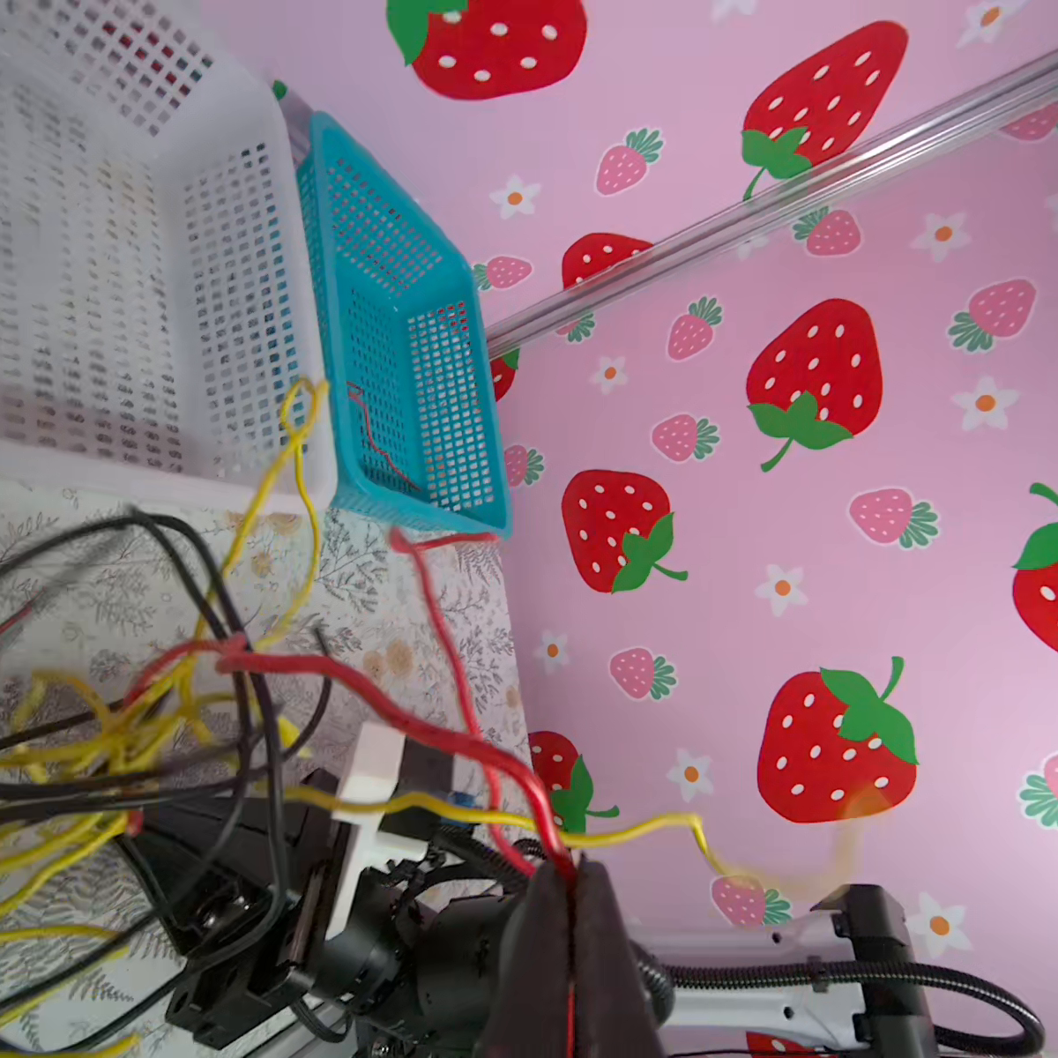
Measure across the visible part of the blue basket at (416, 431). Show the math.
Physical span ≈ 36.0 cm
Opposite edges: (385, 171), (424, 529)
Span in pixels = √((424 − 385)² + (529 − 171)²) = 360 px
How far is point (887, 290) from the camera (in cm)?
74.7
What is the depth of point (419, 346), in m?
0.748
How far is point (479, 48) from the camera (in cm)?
56.7
